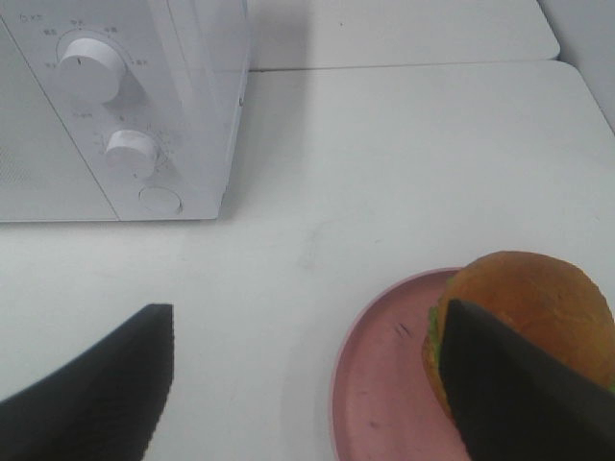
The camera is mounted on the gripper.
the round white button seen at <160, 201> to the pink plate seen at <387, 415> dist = 247 millimeters
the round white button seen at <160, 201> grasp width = 34 millimeters
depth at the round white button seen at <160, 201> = 411 millimeters
